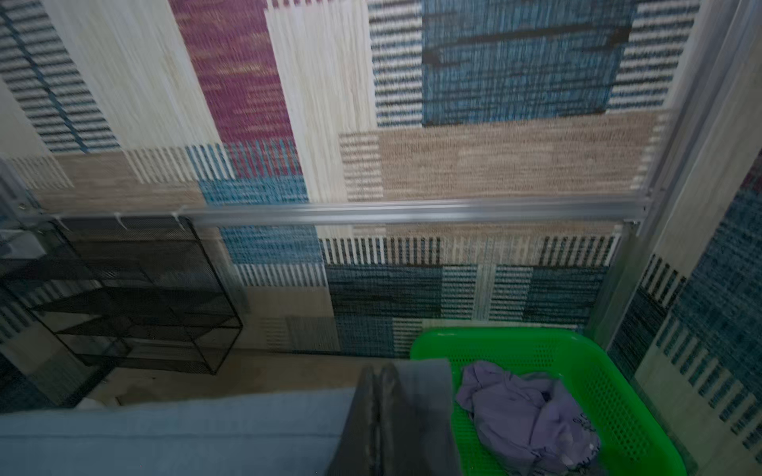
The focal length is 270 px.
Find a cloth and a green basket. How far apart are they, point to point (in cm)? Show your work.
Cloth: pixel (535, 430), depth ≈ 45.5 cm
Green basket: pixel (639, 450), depth ≈ 41.5 cm
Difference in the image plane ≈ 13.7 cm
Depth difference = 45.5 − 41.5 = 4.0 cm
Total distance = √(difference in the image plane² + depth difference²) = √(13.7² + 4.0²) = 14.3 cm
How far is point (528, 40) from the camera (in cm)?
35.1
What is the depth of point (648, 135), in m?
0.391
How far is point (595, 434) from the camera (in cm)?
43.0
